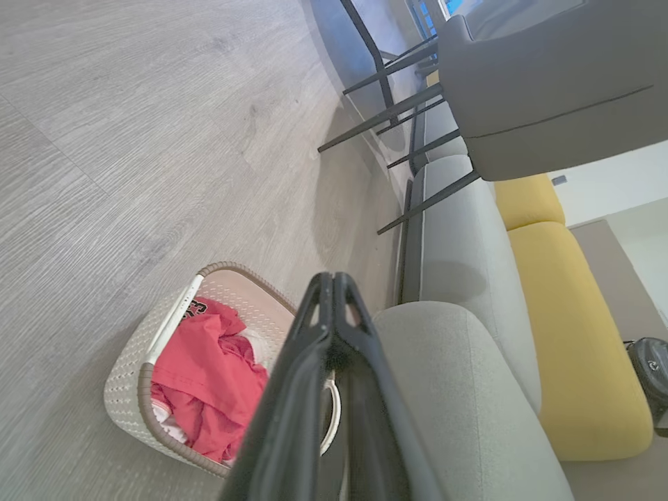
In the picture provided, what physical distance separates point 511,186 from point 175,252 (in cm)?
219.9

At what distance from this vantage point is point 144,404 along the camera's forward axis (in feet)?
1.08

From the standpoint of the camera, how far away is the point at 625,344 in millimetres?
1535

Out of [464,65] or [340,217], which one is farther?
[340,217]

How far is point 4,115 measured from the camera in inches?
16.59

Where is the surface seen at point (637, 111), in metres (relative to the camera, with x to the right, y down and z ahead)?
(0.715, -0.328, 0.750)

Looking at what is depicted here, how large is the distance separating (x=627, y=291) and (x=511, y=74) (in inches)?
65.72

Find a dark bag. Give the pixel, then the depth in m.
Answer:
(662, 376), 1.328 m

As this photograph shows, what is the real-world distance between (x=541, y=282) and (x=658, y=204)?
1.07 metres

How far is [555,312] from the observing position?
1560 mm

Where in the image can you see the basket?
(127,368)

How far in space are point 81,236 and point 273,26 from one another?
94.4cm

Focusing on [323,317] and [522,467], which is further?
[522,467]

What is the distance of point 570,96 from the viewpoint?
2.569 ft

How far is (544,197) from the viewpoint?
2.02 m

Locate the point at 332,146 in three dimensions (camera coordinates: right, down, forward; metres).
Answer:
(-0.005, -0.367, 1.173)

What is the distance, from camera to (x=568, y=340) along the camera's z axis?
1.44 meters

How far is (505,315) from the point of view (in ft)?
3.29

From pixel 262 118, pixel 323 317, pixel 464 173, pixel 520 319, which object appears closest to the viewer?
pixel 323 317
